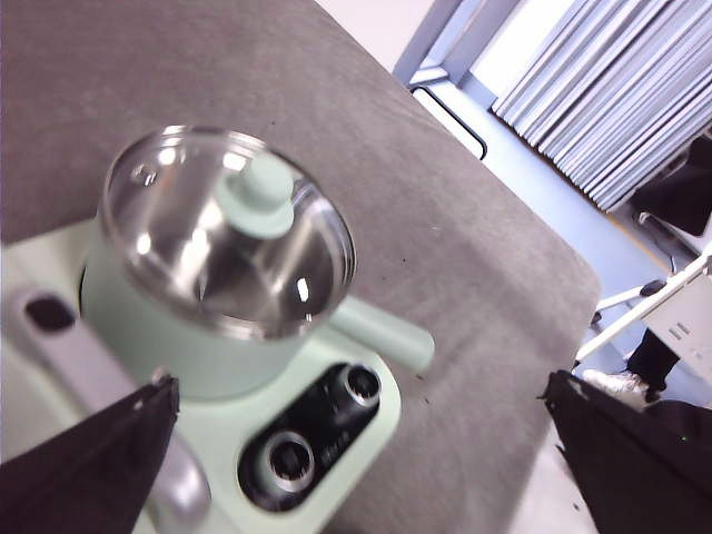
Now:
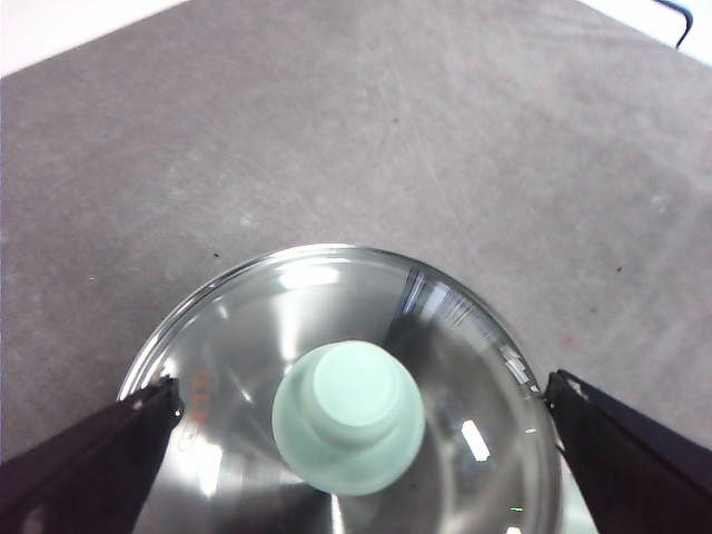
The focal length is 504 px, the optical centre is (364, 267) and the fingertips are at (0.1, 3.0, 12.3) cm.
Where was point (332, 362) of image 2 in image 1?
[261, 161]
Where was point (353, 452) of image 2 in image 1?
[259, 210]
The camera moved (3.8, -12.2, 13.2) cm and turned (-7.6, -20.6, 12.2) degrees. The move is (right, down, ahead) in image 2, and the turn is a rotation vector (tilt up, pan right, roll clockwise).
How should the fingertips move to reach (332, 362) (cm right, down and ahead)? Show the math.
Same point in image 1: (261, 161)
Lens distortion: small
Without the rotation = (261, 161) rotated by (7.6, 20.6, -12.2) degrees = (415, 96)
Parallax in y = 96 - 362 = -266 px
Pixels from centre = 96 - 267 = -171 px
Depth = (focal length * move down - pixels from centre * move ahead) / parallax = (504 * (-12.2) - (-171) * 13.2) / (-266) = (-6148.8 - (-2257.2)) / (-266) = -3891.6 / (-266) = 14.6 cm
Right of the camera = (x - centre x) * depth / focal length = (332 - 364) * 14.6 / 504 = -0.9 cm
Down from the camera = (y - centre y) * depth / focal length = (362 - 267) * 14.6 / 504 = 2.8 cm
Offset = (right, down, depth) - fingertips = (-0.9, 2.8, 14.6) - (0.1, 3.0, 12.3) = (-1.0, -0.2, 2.3) cm
Would the fingertips close on that exact spot? no
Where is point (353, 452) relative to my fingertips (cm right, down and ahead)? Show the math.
Same point in image 1: (259, 210)
Lens distortion: small
Without the rotation = (259, 210) rotated by (7.6, 20.6, -12.2) degrees = (424, 146)
Parallax in y = 146 - 452 = -306 px
Pixels from centre = 146 - 267 = -121 px
Depth = (focal length * move down - pixels from centre * move ahead) / parallax = (504 * (-12.2) - (-121) * 13.2) / (-306) = (-6148.8 - (-1597.2)) / (-306) = -4551.6 / (-306) = 14.9 cm
Right of the camera = (x - centre x) * depth / focal length = (353 - 364) * 14.9 / 504 = -0.3 cm
Down from the camera = (y - centre y) * depth / focal length = (452 - 267) * 14.9 / 504 = 5.5 cm
Offset = (right, down, depth) - fingertips = (-0.3, 5.5, 14.9) - (0.1, 3.0, 12.3) = (-0.4, 2.5, 2.6) cm
Would the fingertips close on that exact spot? no
